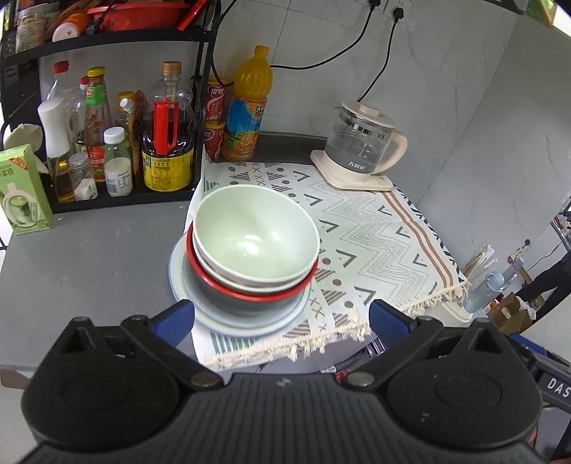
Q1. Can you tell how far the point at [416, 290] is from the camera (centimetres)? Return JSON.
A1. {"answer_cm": 49}

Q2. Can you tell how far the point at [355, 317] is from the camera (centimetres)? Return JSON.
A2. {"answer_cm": 41}

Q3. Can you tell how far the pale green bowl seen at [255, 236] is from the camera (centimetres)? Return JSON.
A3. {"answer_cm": 37}

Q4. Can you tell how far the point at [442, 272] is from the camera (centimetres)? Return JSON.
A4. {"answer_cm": 55}

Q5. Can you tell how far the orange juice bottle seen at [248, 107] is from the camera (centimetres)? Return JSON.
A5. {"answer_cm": 51}

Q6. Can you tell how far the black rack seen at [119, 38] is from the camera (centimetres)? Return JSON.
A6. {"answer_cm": 24}

